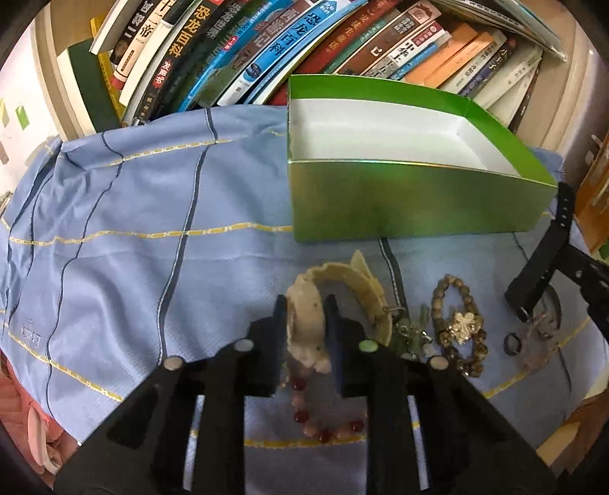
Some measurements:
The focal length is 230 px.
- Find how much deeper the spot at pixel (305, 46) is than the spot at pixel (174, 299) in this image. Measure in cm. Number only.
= 6.0
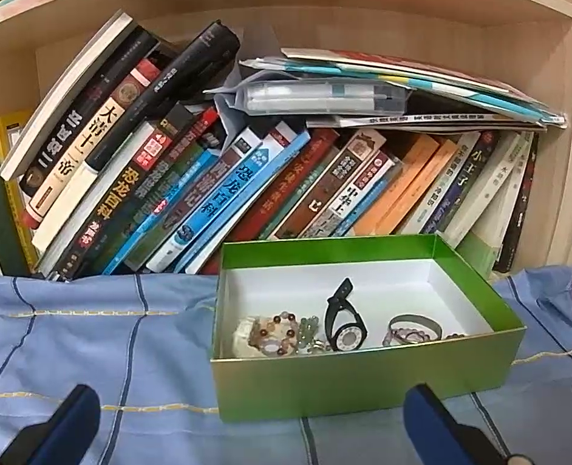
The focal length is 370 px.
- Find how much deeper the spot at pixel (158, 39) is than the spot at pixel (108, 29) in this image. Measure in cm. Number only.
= 5.3
